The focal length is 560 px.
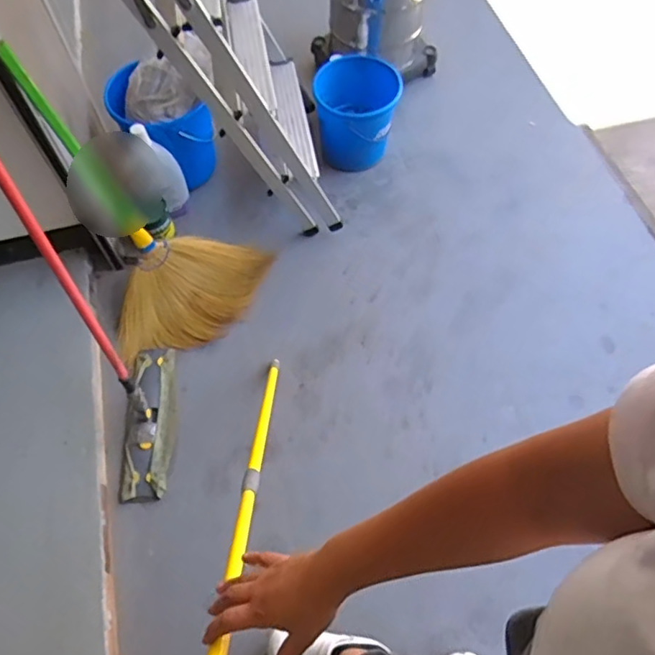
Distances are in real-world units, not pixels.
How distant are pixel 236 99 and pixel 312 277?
1.726 feet

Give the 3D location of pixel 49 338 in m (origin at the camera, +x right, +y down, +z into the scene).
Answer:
(-0.735, 0.028, 1.447)

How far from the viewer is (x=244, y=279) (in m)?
1.603

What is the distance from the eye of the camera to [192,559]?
1.273 m

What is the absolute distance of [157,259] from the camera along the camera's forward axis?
4.880 feet

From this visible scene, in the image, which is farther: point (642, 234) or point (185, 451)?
point (642, 234)

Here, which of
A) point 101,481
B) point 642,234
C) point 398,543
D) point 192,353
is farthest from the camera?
point 642,234

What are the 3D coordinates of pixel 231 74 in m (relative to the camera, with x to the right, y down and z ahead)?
(-0.207, -0.548, 1.194)

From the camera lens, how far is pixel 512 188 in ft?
5.724

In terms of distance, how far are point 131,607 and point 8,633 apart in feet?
1.061

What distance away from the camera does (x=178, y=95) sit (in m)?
1.490

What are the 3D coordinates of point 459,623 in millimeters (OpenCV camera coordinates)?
(283, 641, 1250)

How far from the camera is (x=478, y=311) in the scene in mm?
1609

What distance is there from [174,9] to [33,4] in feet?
1.670

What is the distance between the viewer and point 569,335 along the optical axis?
5.191 ft

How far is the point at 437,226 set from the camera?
169.6 centimetres

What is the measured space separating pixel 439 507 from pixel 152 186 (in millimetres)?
1334

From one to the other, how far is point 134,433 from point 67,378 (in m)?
0.248

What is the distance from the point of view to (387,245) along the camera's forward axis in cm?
166.5

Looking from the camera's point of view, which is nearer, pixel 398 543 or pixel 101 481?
pixel 398 543

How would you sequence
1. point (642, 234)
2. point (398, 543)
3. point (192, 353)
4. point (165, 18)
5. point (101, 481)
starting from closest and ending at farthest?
point (398, 543), point (165, 18), point (101, 481), point (192, 353), point (642, 234)

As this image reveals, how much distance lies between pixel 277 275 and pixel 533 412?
2.550ft

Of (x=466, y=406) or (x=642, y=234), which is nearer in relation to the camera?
(x=466, y=406)
